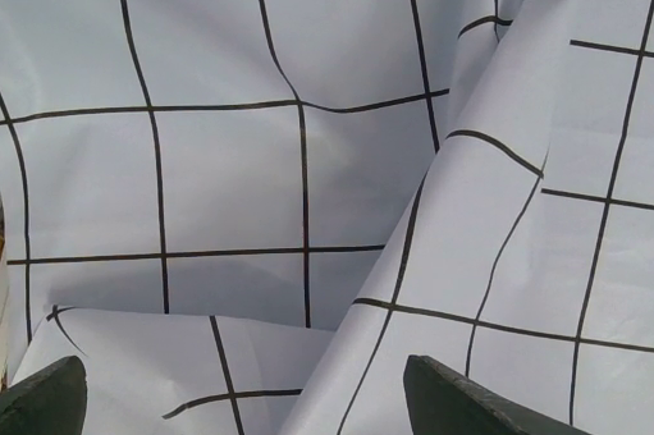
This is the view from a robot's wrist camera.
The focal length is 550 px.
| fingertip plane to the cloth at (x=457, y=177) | 11.7 centimeters. |
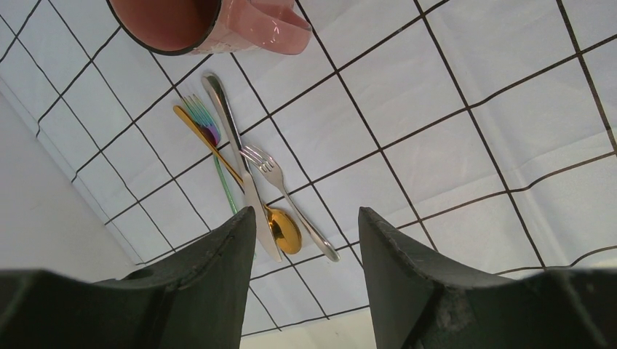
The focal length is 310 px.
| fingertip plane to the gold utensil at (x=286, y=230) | 9.5 centimeters. |
